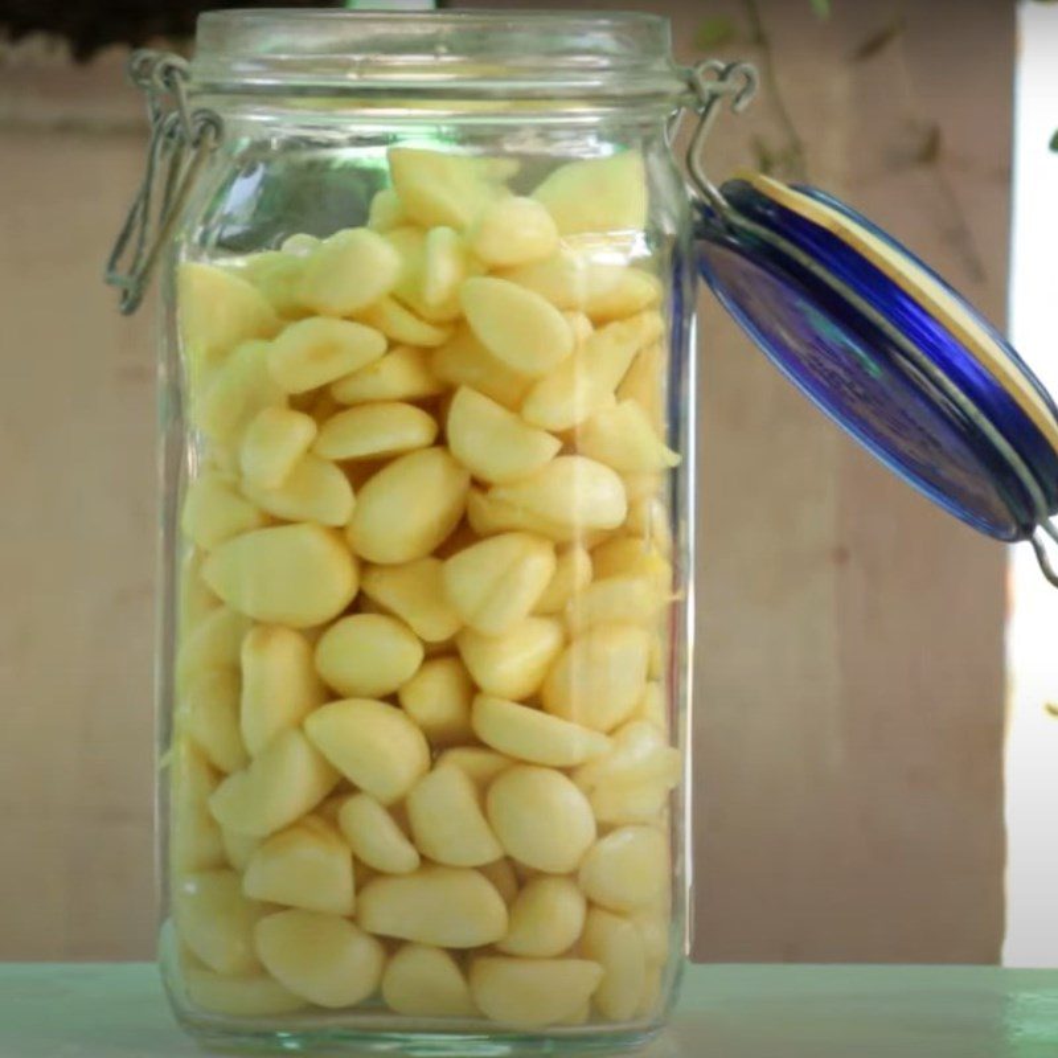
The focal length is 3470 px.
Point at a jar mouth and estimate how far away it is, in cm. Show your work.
Position in the image: (437, 52)
Edges: (199, 48), (671, 56)
Apparent size = √((671 - 199)² + (56 - 48)²) = 472 px
Physical size ≈ 9.1 cm
Depth = focal length × physical size / apparent size = 3470 × 9.1 / 472 = 66.9 cm
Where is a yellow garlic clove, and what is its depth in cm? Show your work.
Position in the image: (284, 574)
Edges: (203, 570), (357, 578)
Apparent size = √((357 - 203)² + (578 - 570)²) = 154 px
Physical size ≈ 2.9 cm
Depth = focal length × physical size / apparent size = 3470 × 2.9 / 154 = 65.3 cm
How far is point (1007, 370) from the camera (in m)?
0.676
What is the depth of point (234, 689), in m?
0.665
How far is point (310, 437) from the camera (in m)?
0.649
